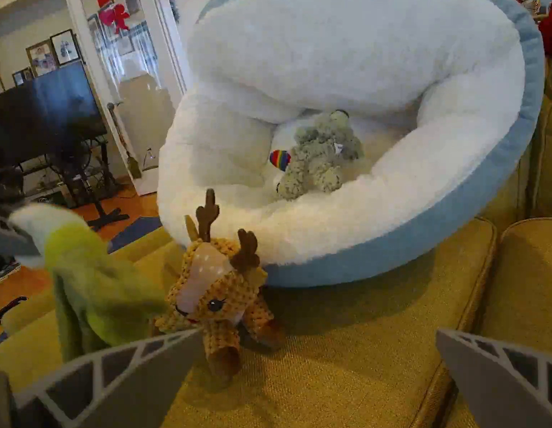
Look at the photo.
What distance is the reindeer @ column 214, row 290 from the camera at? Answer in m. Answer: 0.283 m.
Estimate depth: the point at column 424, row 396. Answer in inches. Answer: 10.8 in.
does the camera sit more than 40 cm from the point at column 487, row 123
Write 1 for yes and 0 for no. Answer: 0
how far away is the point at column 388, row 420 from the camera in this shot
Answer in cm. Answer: 25.6 cm.
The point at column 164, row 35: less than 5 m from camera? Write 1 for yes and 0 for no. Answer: 1
